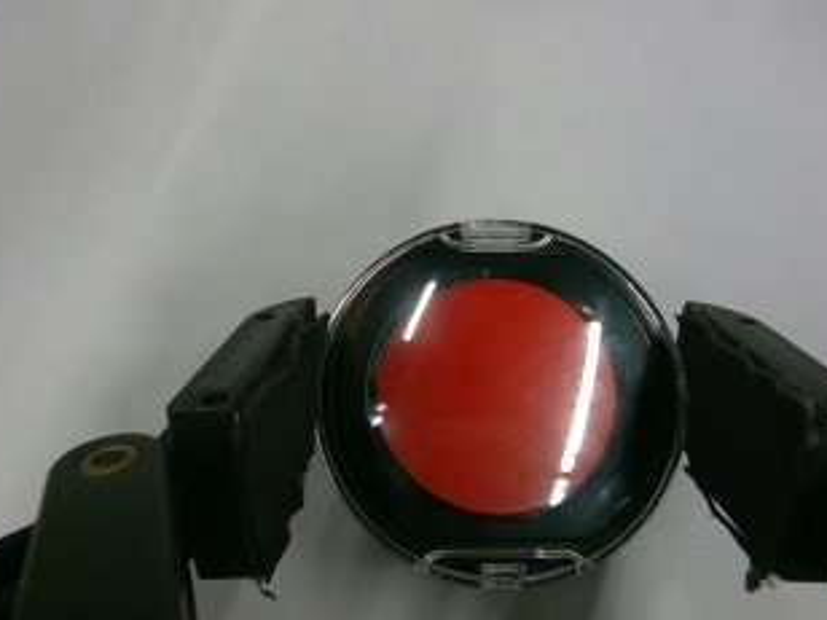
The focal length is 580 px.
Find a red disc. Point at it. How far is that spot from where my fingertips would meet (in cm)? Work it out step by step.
Where the fingertips would meet: pixel (496, 356), depth ≈ 11.2 cm
Red disc: pixel (495, 387), depth ≈ 8.4 cm
Ahead = object depth − fingertip depth = 8.4 − 11.2 = -2.8 cm
Right of the fingertips ≈ -0.3 cm
Down from the fingertips ≈ 0.3 cm
Total distance = √(ahead² + right² + down²) = √((-2.8)² + (-0.3)² + 0.3²) = 2.8 cm
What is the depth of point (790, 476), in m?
0.067
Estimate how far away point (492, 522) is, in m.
0.077
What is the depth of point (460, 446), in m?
0.081
